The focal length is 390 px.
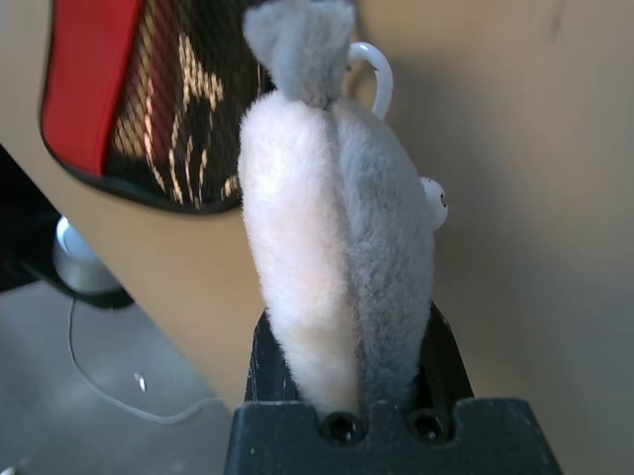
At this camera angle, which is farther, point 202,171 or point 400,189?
point 202,171

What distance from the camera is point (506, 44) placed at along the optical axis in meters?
0.11

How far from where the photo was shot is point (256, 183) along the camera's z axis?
0.233 ft

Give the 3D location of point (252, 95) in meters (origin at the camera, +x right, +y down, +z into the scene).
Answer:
(-0.021, -0.051, 0.140)

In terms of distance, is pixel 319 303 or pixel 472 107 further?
pixel 472 107

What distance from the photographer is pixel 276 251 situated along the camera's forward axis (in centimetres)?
7.0

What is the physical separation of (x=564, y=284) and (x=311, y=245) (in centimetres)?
9.5

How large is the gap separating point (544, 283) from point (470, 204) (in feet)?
0.11

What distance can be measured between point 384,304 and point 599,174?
8.7 centimetres

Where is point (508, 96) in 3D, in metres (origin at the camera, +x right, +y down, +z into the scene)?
(0.060, -0.042, 0.116)

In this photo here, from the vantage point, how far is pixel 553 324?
123 mm

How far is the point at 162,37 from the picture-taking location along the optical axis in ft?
0.47

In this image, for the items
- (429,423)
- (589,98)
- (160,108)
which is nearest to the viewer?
(429,423)

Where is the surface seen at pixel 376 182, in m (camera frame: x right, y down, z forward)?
(0.012, -0.010, 0.069)

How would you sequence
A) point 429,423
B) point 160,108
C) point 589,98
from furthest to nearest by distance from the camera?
1. point 160,108
2. point 589,98
3. point 429,423

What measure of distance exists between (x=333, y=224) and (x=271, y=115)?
0.92 inches

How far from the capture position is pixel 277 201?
68 mm

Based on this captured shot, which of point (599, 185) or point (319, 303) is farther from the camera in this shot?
point (599, 185)

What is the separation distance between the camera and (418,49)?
123 mm

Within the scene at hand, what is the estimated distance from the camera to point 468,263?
130 mm

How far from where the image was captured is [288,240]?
6.9 cm

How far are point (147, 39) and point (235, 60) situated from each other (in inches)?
1.41
